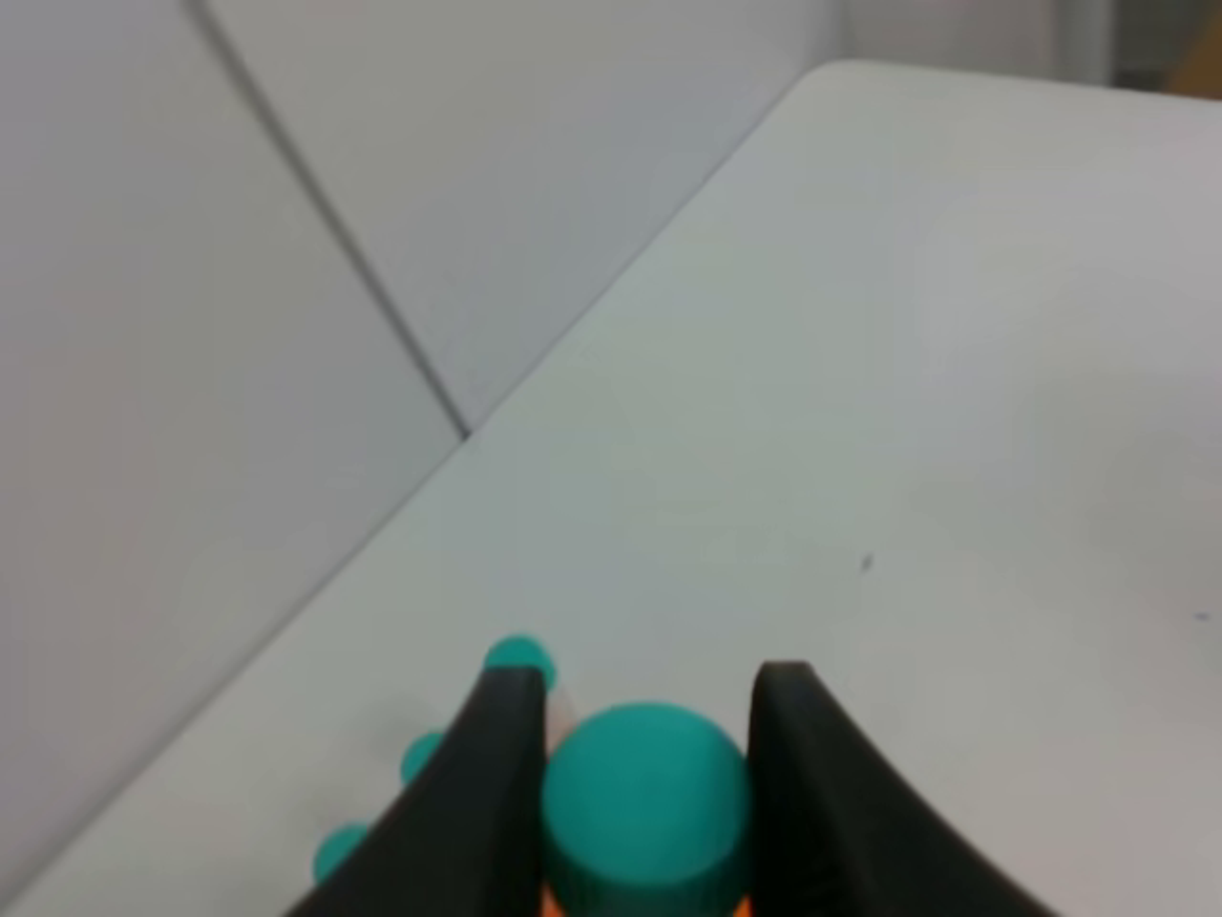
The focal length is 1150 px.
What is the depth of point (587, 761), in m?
0.111
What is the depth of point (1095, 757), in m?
0.385
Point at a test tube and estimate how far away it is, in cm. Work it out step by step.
Location: (648, 805)
Endpoints: (541, 810), (751, 810)
Apparent span = 751 - 541 = 210 px
True span ≈ 1.9 cm
Depth = focal length · true span / apparent span = 1150 · 1.9 / 210 = 10.4 cm
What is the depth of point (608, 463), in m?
0.555
